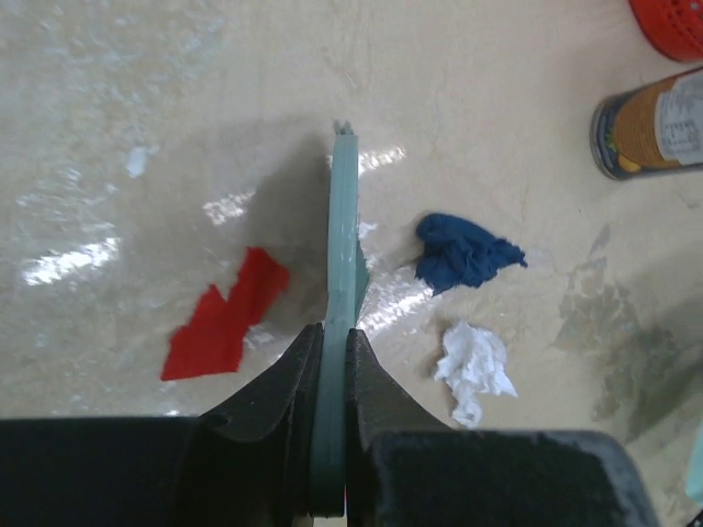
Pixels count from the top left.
> Depth reading at the point at (95, 400)?
(A) 40 centimetres
(B) 22 centimetres
(B) 22 centimetres
> Depth reading at the point at (357, 74)?
(A) 27 centimetres
(B) 13 centimetres
(A) 27 centimetres
> Depth reading at the point at (14, 355)?
(A) 21 centimetres
(B) 31 centimetres
(A) 21 centimetres
